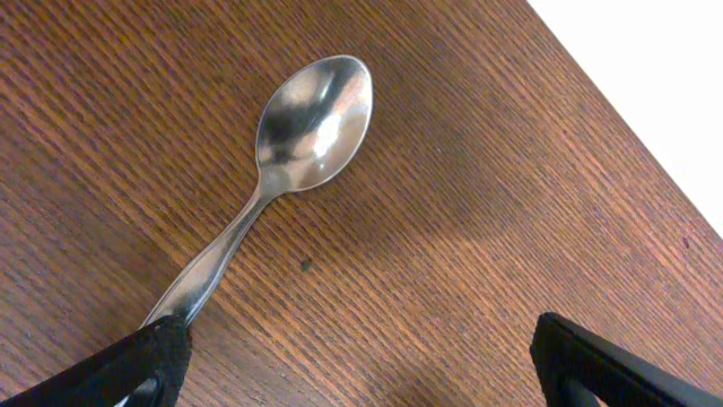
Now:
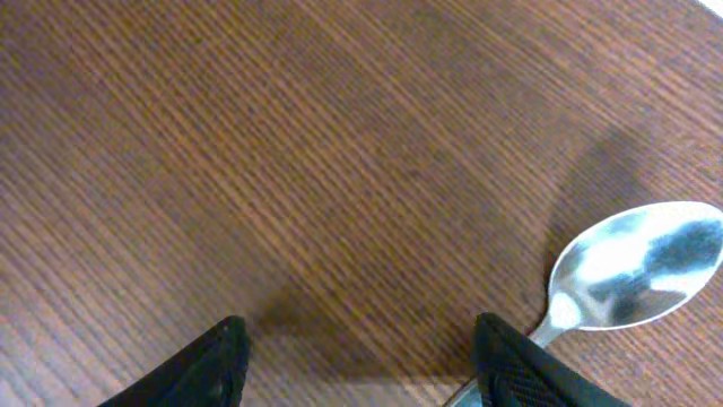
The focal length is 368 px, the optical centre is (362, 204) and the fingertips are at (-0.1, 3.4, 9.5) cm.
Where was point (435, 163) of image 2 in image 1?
[240, 70]
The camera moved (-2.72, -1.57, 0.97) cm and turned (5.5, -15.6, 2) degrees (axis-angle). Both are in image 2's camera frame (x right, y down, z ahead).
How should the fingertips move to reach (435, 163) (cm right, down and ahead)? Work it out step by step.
Match in image 1: (240, 70)
Lens distortion: small
With the camera's turn undone = (240, 70) rotated by (-5.5, 15.6, -2) degrees = (343, 117)
Disparity in x = 343 − 435 = -92 px
Pixels from centre = 343 − 362 = -19 px
Depth = (focal length × move right − pixels from centre × move ahead) / disparity = (368 × (-2.72) − (-19) × 0.97) / (-92) = (-1000.96 − (-18.43)) / (-92) = -982.53 / (-92) = 10.7 cm
Right of the camera = (x − centre x) × depth / focal length = (435 − 362) × 10.7 / 368 = 2.1 cm
Down from the camera = (y − centre y) × depth / focal length = (163 − 204) × 10.7 / 368 = -1.2 cm
Offset = (right, down, depth) − fingertips = (2.1, -1.2, 10.7) − (-0.1, 3.4, 9.5) = (2.2, -4.6, 1.2) cm
Between the fingers? no
